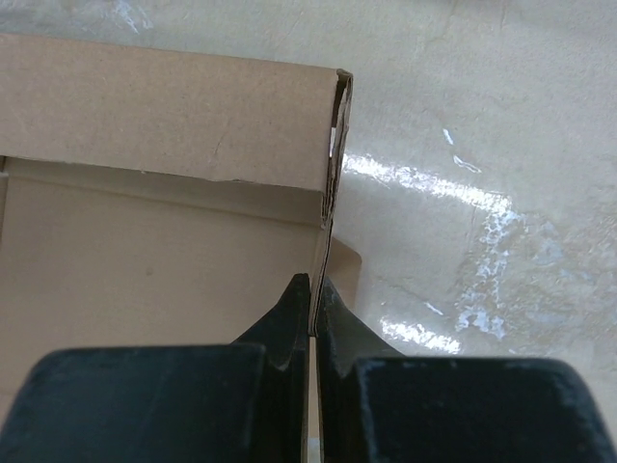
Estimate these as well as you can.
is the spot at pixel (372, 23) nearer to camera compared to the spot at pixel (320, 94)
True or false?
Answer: false
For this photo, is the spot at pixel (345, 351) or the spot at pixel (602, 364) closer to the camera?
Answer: spot at pixel (345, 351)
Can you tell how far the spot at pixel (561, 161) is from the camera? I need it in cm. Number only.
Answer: 21.0
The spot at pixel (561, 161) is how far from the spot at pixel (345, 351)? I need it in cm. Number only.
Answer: 19.9
